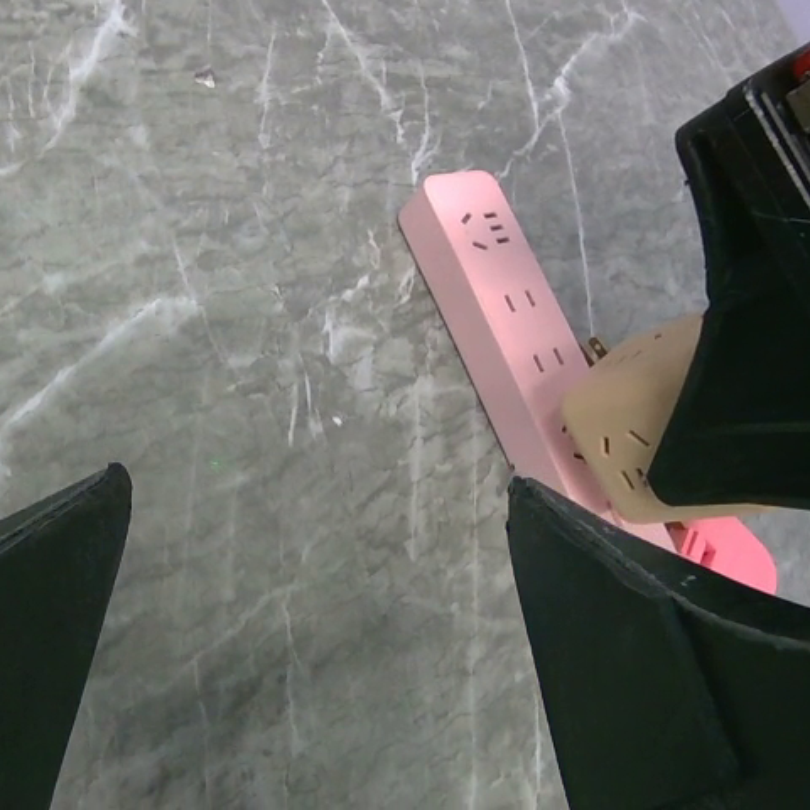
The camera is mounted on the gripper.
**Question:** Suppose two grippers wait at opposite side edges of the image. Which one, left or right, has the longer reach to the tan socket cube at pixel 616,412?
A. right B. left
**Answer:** B

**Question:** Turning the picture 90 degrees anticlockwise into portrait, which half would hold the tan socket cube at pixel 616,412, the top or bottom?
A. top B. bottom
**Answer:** A

